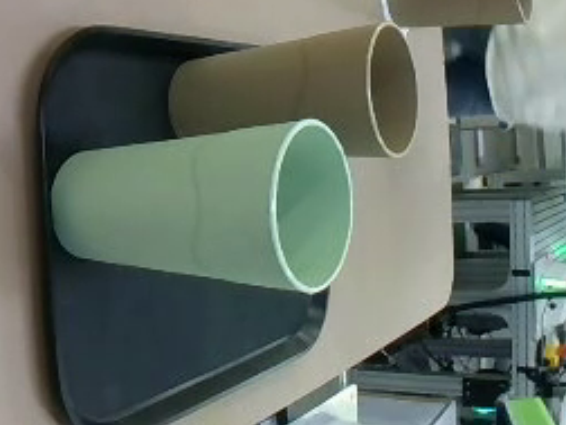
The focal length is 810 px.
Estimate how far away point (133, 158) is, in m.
0.44
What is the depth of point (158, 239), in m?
0.42
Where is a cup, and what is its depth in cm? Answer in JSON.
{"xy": [245, 208], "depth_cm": 37.8}
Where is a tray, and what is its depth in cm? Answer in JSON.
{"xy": [147, 345], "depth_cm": 53.0}
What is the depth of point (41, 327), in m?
0.46
